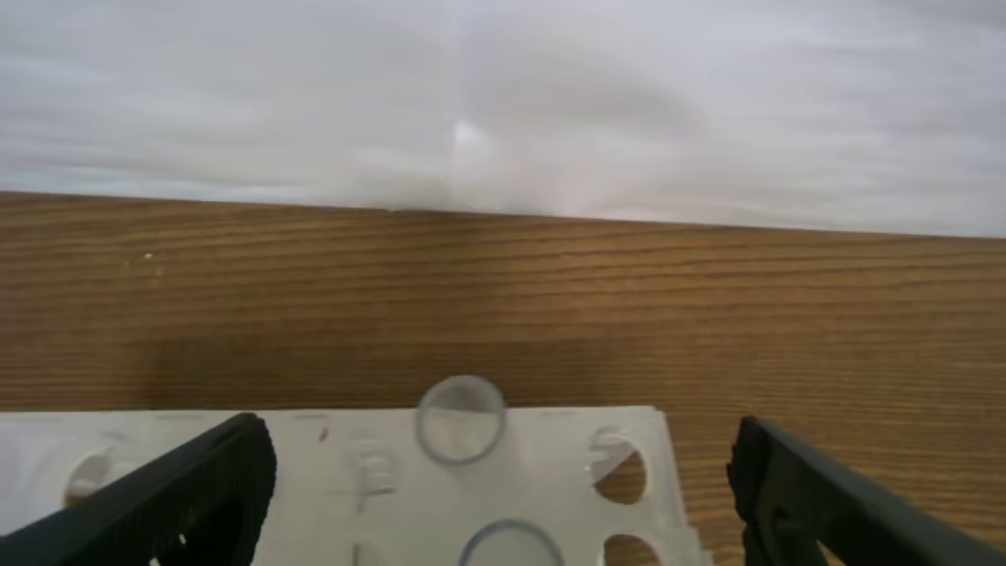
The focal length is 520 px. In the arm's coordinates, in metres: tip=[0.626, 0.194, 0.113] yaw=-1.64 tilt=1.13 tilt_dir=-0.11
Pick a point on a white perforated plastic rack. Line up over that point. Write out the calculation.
White perforated plastic rack: at (374, 505)
Going straight down, the gripper lands at: (489, 490)
Error right in the picture: about -0.028 m
Error up in the picture: about -0.005 m
Picture right, in the arm's axes = (cos(yaw), sin(yaw)) = (cos(-1.64), sin(-1.64)) = (-0.069, -0.998)
Picture up, in the arm's axes = (-sin(yaw), cos(yaw)) = (0.998, -0.069)
Move = error right * picture right + error up * picture up = -0.028 * (-0.069, -0.998) + (-0.005) * (0.998, -0.069) = (-0.003, 0.028) m
New position = tip + move = (0.626, 0.194) + (-0.003, 0.028) = (0.623, 0.222) m
Distance to move = sqrt((-0.003)^2 + 0.028^2) = 0.028 m
Already lined up (within 0.02 m)? 0.028 >= 0.02, so no
